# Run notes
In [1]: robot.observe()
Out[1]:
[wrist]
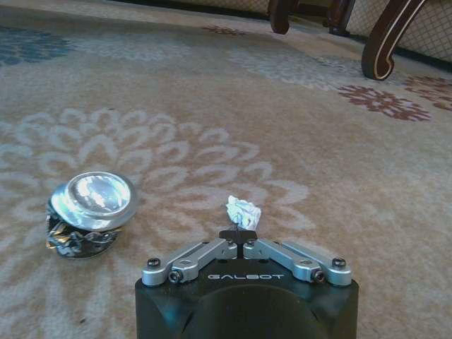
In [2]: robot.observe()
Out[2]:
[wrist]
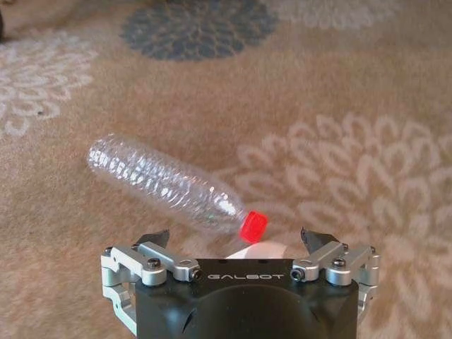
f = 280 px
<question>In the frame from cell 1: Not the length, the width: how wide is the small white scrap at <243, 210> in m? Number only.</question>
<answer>0.035</answer>
